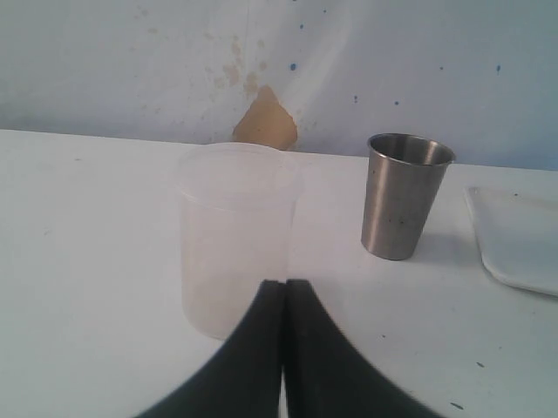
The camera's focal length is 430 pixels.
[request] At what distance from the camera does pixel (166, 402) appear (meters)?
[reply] 0.063
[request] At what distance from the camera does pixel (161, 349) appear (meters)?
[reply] 0.340
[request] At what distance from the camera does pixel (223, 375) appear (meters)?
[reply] 0.071
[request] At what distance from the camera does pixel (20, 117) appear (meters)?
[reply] 0.772
